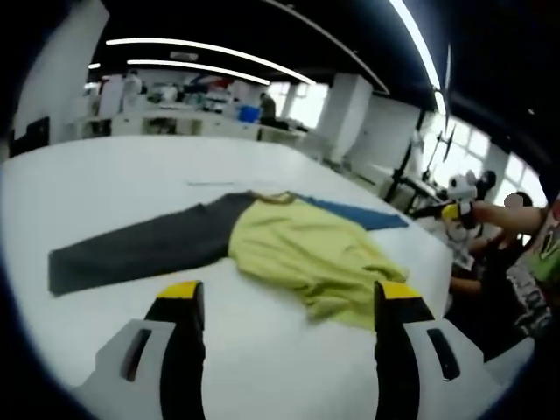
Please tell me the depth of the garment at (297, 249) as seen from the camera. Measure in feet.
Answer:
1.0
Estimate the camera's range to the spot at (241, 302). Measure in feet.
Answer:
0.6
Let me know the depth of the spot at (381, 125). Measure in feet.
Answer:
13.1
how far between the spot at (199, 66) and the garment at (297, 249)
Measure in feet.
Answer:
21.4
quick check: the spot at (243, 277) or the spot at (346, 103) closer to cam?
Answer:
spot at (243, 277)
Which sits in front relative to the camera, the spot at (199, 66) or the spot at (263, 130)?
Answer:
spot at (263, 130)
